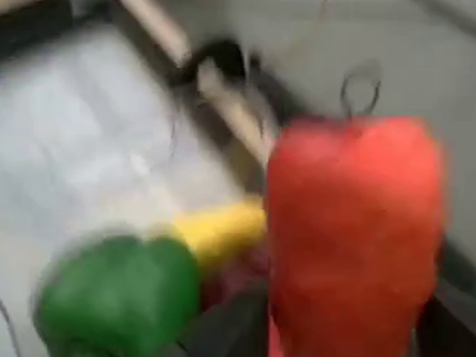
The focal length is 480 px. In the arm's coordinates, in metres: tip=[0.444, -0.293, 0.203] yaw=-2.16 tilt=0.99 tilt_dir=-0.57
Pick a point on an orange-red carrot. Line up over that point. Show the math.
Orange-red carrot: pixel (355, 210)
Spot straight below the gripper: (339, 298)
Error right in the picture ≈ 0.002 m
Error up in the picture ≈ 0.001 m
Picture right, in the arm's axes = (cos(yaw), sin(yaw)) = (cos(-2.16), sin(-2.16)) = (-0.556, -0.831)
Picture up, in the arm's axes = (-sin(yaw), cos(yaw)) = (0.831, -0.556)
Move = error right * picture right + error up * picture up = 0.002 * (-0.556, -0.831) + 0.001 * (0.831, -0.556) = (0.000, -0.002) m
Goal = tip + move = (0.444, -0.293) + (0.000, -0.002) = (0.444, -0.295) m
Length of the move = sqrt(0.000^2 + (-0.002)^2) = 0.002 m
Already lined up (within 0.02 m)? 0.002 < 0.02, so yes
